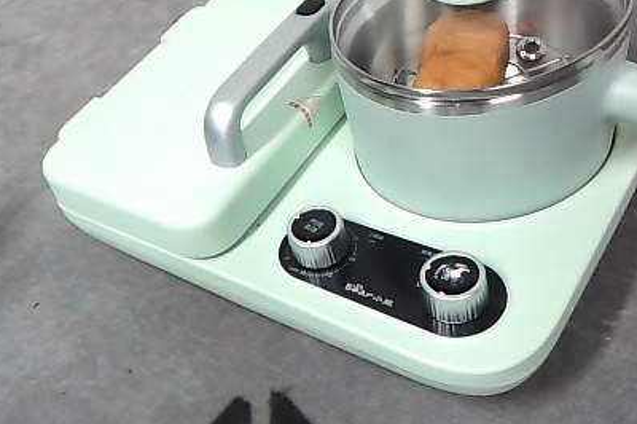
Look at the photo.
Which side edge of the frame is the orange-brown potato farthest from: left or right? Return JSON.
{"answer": "left"}
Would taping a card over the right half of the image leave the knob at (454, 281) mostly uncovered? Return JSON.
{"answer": "no"}
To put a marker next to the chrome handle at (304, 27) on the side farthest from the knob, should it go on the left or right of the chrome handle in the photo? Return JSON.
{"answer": "left"}
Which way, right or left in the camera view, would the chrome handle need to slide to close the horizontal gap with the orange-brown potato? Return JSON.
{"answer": "right"}
